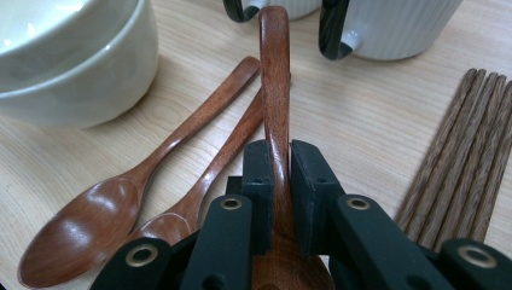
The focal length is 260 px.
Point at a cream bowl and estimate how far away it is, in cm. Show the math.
Pixel: (82, 98)
Endpoints: (31, 122), (156, 39)
Size in pixels = sqrt((156 - 31)^2 + (122 - 39)^2) = 150 px
True size ≈ 8.4 cm
Distance from the camera = focal length * true size / size in pixels = 260 * 8.4 / 150 = 14.6 cm
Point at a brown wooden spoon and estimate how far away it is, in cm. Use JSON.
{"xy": [173, 225], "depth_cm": 13.9}
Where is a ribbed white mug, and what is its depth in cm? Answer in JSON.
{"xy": [377, 29], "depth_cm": 16.2}
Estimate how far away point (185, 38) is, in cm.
22.0
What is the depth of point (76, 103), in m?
0.14
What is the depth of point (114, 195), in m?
0.15
